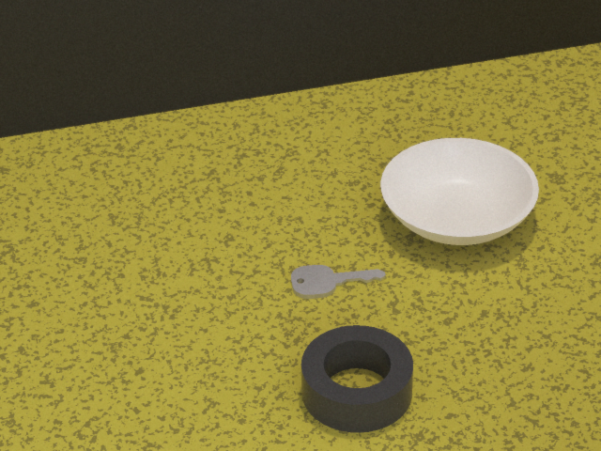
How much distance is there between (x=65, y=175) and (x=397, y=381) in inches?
10.07

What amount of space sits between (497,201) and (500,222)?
0.059 feet

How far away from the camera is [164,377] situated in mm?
835

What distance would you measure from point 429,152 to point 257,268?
12.0 centimetres

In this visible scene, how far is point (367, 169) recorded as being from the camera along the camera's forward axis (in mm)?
958

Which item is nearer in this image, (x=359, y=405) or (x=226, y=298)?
(x=359, y=405)

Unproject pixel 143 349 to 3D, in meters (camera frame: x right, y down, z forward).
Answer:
(-0.078, 0.061, 0.851)

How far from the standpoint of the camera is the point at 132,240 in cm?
91.4

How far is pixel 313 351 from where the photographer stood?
2.691ft

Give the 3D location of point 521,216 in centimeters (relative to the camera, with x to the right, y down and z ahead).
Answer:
(11.5, -0.5, 89.0)

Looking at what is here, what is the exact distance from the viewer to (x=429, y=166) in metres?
0.940

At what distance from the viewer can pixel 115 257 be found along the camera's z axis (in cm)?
90.3

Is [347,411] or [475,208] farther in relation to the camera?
[475,208]

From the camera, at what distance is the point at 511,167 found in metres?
0.929

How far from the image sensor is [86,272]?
2.937ft

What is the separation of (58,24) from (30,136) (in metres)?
0.074

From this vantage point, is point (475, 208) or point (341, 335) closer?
point (341, 335)
